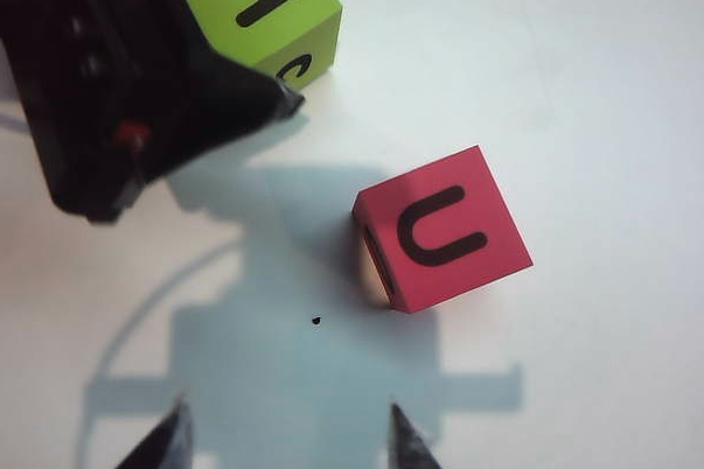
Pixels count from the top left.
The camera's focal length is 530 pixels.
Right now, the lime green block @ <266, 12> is 15.9 cm from the gripper tips.
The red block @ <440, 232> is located 11.6 cm from the end effector's fingertips.
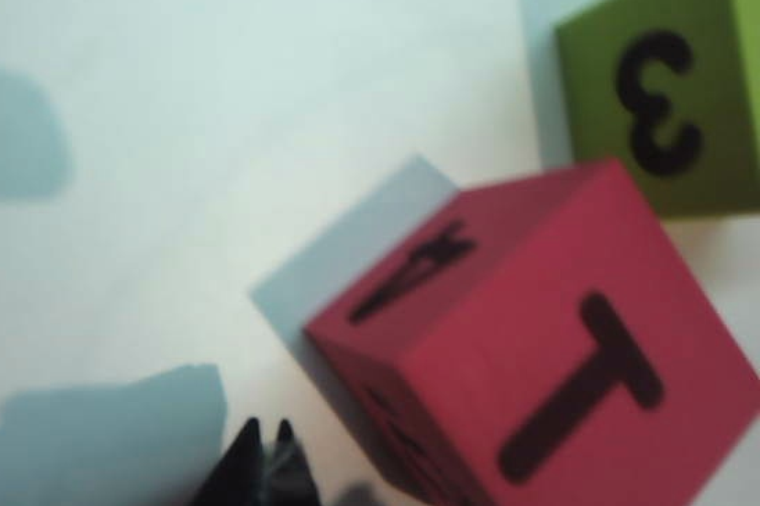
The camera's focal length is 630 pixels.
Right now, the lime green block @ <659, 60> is 10.8 cm from the gripper tips.
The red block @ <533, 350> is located 4.2 cm from the end effector's fingertips.
